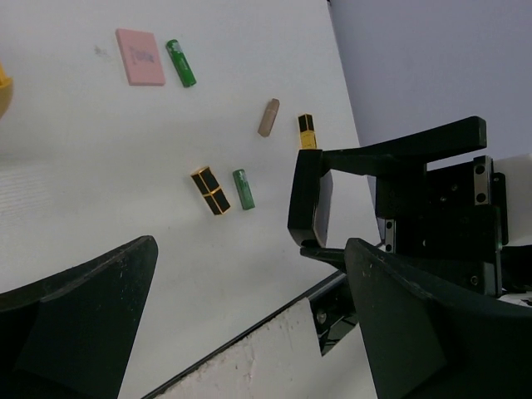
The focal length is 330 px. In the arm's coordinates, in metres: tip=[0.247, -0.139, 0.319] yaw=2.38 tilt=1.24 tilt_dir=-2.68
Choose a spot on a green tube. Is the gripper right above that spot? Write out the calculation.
Green tube: at (184, 70)
Going straight down, the gripper lands at: (68, 260)
Error right in the image: about 0.116 m
Error up in the image: about 0.284 m
Image right, in the arm's axes = (cos(yaw), sin(yaw)) = (cos(2.38), sin(2.38)) = (-0.724, 0.690)
Image up, in the arm's axes = (-sin(yaw), cos(yaw)) = (-0.690, -0.724)
Move = error right * image right + error up * image up = 0.116 * (-0.724, 0.690) + 0.284 * (-0.690, -0.724) = (-0.280, -0.126) m
Target = tip + move = (0.247, -0.139) + (-0.280, -0.126) = (-0.033, -0.265) m
Distance to move = sqrt((-0.280)^2 + (-0.126)^2) = 0.307 m
Lined up (within 0.02 m)? 0.307 >= 0.02, so no
